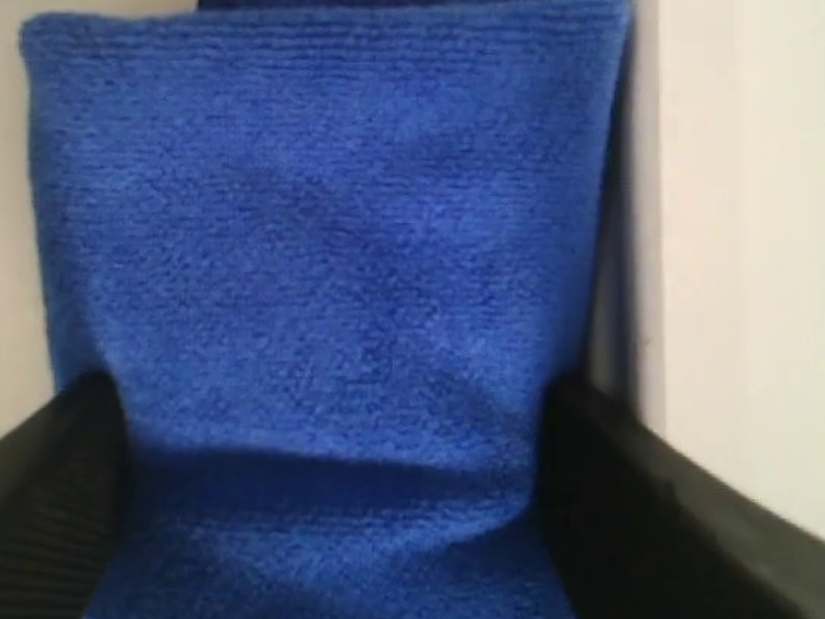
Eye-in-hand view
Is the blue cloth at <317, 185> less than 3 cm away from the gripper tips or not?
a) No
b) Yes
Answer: a) No
